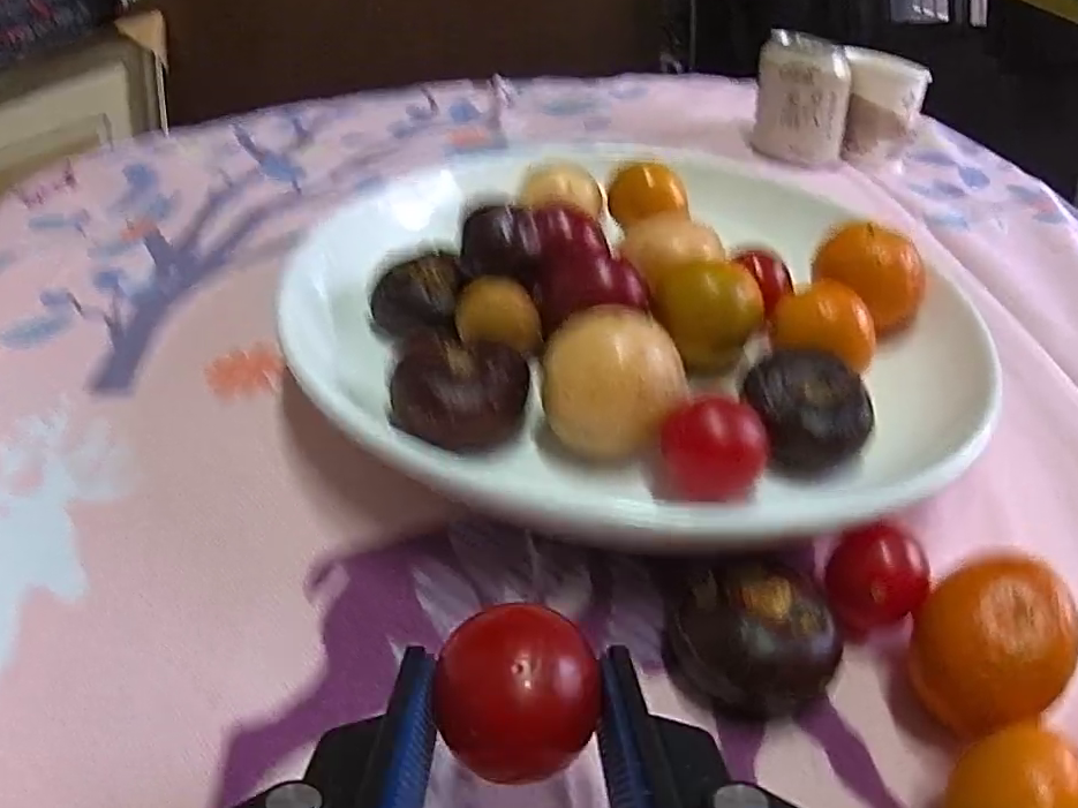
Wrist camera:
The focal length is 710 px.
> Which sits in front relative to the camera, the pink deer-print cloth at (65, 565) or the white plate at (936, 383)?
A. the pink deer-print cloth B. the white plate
A
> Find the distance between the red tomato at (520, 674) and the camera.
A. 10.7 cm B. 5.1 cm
A
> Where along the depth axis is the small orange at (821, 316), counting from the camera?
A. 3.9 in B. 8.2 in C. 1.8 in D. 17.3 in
B
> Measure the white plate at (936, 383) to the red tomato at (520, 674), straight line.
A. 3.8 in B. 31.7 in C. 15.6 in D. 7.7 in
D
